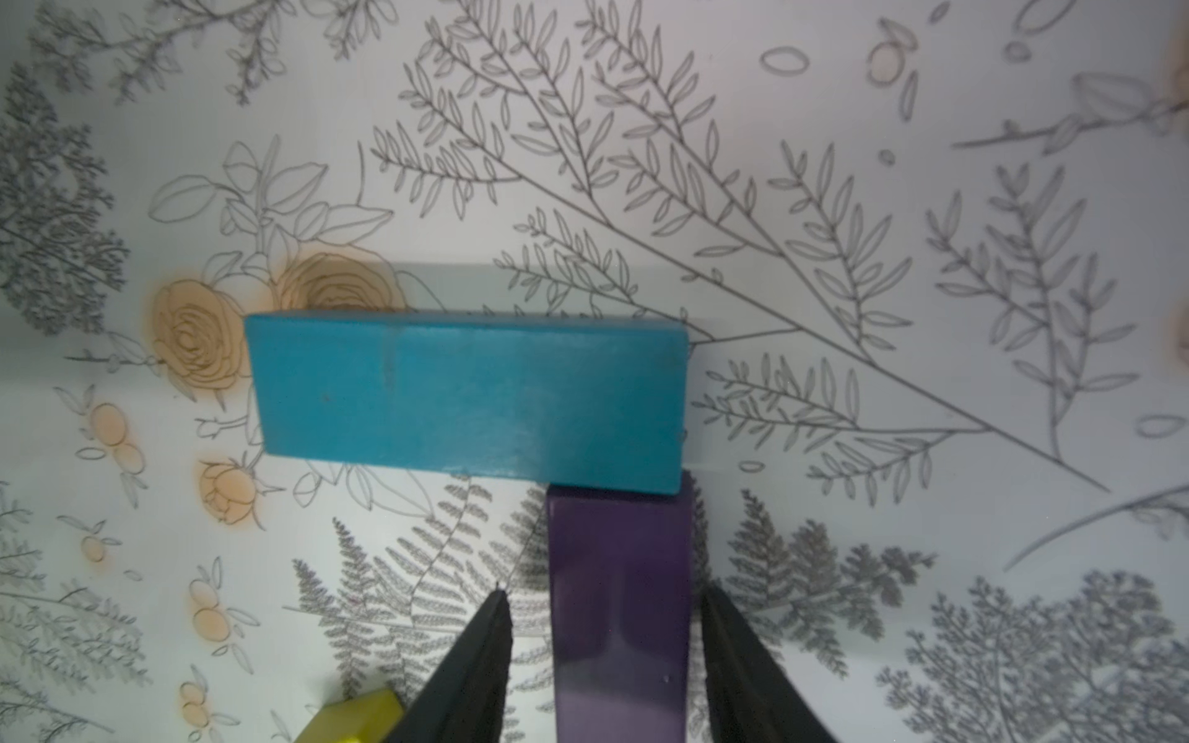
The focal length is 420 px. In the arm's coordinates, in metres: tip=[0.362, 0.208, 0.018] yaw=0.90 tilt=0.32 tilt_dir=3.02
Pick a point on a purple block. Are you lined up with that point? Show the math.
Purple block: pixel (620, 566)
Where the gripper would land: (602, 611)
Gap right in the picture ≈ 0.005 m
Gap up in the picture ≈ 0.018 m
Picture right, in the arm's axes = (cos(yaw), sin(yaw)) = (cos(0.90), sin(0.90)) = (0.622, 0.783)
Picture up, in the arm's axes = (-sin(yaw), cos(yaw)) = (-0.783, 0.622)
Move = gap right · picture right + gap up · picture up = 0.005 · (0.622, 0.783) + 0.018 · (-0.783, 0.622) = (-0.011, 0.015) m
Target = tip + move = (0.362, 0.208) + (-0.011, 0.015) = (0.351, 0.223) m
Length of the move = √((-0.011)² + 0.015²) = 0.019 m
Lined up (within 0.02 m)? 0.019 < 0.02, so yes
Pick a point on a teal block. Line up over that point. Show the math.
Teal block: pixel (464, 399)
Where the gripper would land: (602, 611)
Gap right in the picture ≈ -0.026 m
Gap up in the picture ≈ 0.047 m
Picture right, in the arm's axes = (cos(yaw), sin(yaw)) = (cos(0.90), sin(0.90)) = (0.622, 0.783)
Picture up, in the arm's axes = (-sin(yaw), cos(yaw)) = (-0.783, 0.622)
Move = gap right · picture right + gap up · picture up = -0.026 · (0.622, 0.783) + 0.047 · (-0.783, 0.622) = (-0.053, 0.009) m
Target = tip + move = (0.362, 0.208) + (-0.053, 0.009) = (0.309, 0.217) m
Length of the move = √((-0.053)² + 0.009²) = 0.054 m
Lined up already (within 0.02 m)? 0.054 ≥ 0.02, so no
